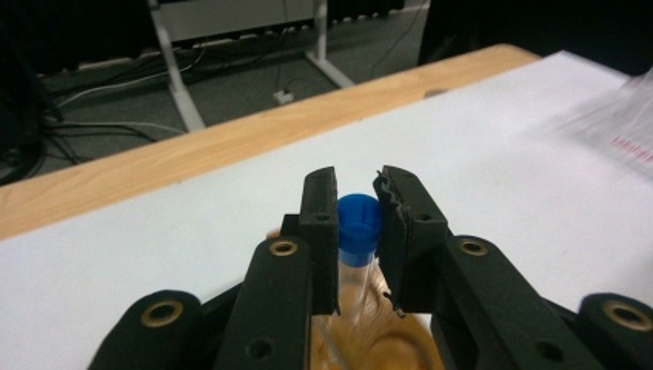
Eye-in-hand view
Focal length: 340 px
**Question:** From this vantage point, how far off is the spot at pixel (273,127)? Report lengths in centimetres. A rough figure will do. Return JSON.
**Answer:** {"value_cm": 40}

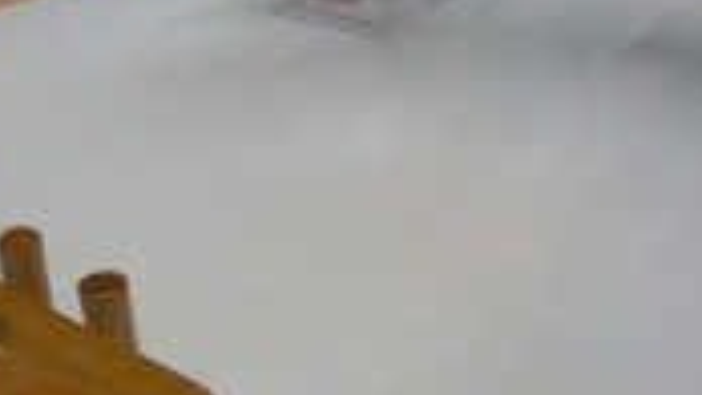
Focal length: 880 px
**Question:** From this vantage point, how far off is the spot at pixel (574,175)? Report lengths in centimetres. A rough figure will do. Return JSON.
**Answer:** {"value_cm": 36}

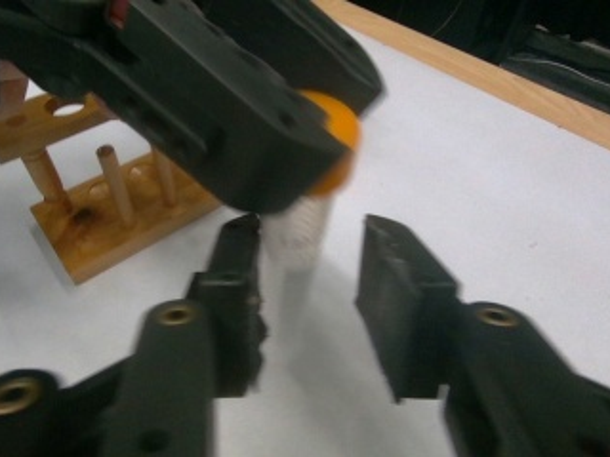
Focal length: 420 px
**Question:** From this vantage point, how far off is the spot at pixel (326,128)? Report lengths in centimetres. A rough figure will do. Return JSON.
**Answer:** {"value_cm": 8}

